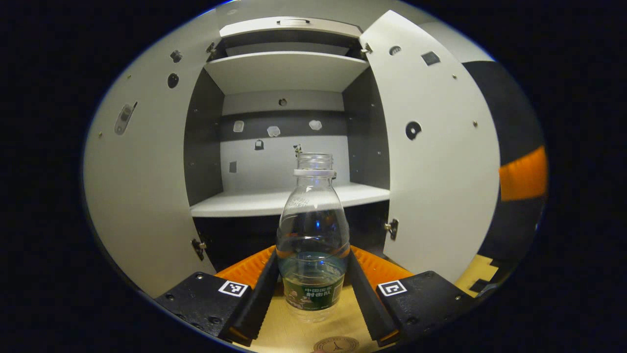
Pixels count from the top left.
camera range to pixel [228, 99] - 48 cm
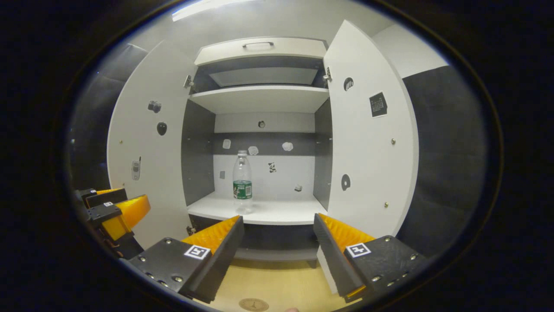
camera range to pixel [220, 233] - 10 cm
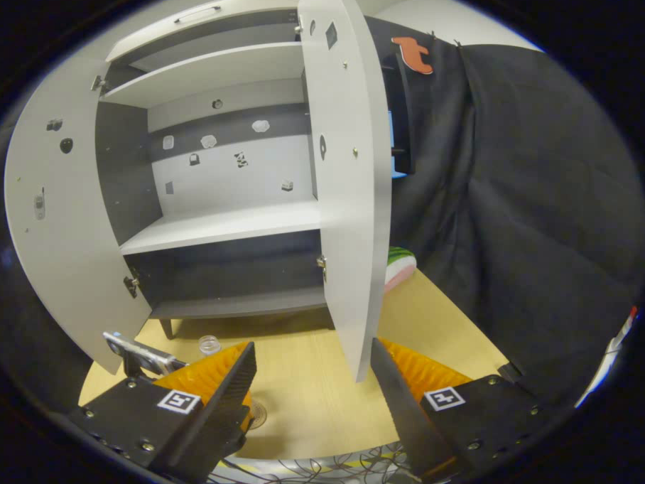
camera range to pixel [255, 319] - 60 cm
